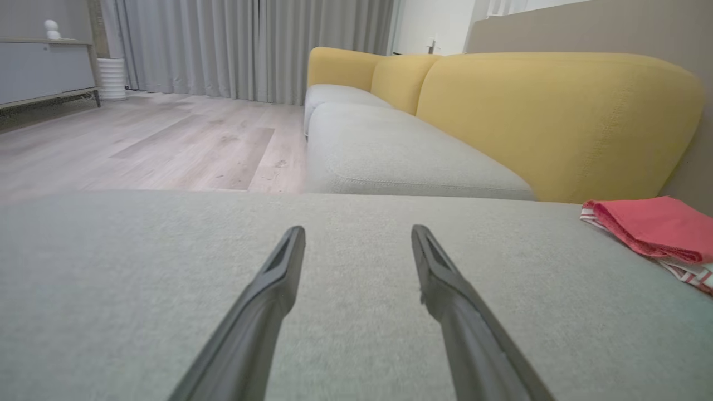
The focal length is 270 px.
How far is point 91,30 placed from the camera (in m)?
2.205

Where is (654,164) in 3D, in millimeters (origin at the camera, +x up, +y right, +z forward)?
(115, 718, 619)

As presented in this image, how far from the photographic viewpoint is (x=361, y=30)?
122.27 inches

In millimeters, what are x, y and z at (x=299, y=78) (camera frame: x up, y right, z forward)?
(1602, -680, 3243)

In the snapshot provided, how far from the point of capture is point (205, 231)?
0.887 feet

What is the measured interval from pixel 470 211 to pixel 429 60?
57.21 inches

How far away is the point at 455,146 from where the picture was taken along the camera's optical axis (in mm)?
822

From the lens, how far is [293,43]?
3.067 meters

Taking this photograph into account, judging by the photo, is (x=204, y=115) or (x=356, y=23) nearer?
(x=204, y=115)

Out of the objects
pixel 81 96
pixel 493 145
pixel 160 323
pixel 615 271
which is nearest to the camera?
pixel 160 323

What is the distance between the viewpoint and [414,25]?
2.413 meters

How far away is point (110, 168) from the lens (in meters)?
1.207

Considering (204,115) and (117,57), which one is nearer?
(204,115)

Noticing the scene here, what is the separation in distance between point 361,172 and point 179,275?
16.95 inches

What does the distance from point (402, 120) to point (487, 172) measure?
0.524 meters

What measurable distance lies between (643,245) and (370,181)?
0.434 meters

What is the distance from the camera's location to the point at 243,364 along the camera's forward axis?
58mm

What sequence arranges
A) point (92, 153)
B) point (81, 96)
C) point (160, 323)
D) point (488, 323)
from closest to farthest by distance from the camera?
point (488, 323), point (160, 323), point (92, 153), point (81, 96)

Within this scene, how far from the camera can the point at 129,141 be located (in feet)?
5.058

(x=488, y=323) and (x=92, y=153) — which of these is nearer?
(x=488, y=323)

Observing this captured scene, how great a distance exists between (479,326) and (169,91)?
4.001 meters

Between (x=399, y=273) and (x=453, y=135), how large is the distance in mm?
1051

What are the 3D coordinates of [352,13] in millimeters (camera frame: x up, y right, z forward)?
(2238, -43, 3009)
